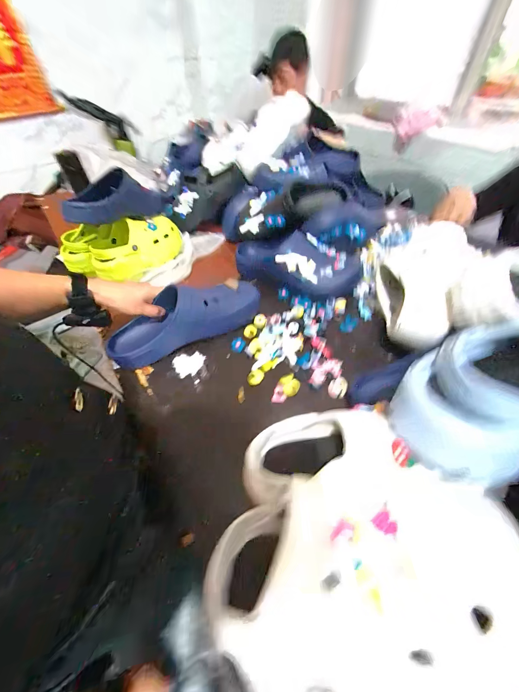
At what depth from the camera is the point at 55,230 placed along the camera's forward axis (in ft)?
4.285

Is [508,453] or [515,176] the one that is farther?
[515,176]

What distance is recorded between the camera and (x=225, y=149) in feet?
2.591

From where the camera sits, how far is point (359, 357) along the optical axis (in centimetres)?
48.0

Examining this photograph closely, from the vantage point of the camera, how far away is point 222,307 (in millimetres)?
499

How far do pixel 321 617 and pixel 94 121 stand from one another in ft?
7.304

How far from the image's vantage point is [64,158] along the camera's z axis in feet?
2.482

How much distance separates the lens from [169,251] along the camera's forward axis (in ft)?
2.270

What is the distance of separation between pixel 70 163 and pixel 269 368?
0.874 metres

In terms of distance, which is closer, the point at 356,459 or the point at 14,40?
the point at 356,459

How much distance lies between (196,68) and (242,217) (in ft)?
4.453

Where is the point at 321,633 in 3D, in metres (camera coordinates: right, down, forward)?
(0.041, 0.191, 0.171)

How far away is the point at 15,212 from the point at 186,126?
4.194 feet

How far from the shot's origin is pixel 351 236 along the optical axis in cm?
62.8

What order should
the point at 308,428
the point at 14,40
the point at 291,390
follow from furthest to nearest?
the point at 14,40, the point at 291,390, the point at 308,428

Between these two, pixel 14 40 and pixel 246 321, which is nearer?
pixel 246 321

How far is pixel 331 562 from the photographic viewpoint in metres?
0.180

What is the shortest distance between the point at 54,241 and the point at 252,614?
74.39 inches

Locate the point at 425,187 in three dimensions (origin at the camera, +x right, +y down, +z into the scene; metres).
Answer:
(0.714, -0.682, 1.111)

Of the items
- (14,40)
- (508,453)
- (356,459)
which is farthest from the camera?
(14,40)

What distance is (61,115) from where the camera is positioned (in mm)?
1490

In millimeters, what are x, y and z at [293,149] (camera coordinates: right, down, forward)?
(99, -579, 761)

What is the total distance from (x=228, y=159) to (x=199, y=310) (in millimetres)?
582
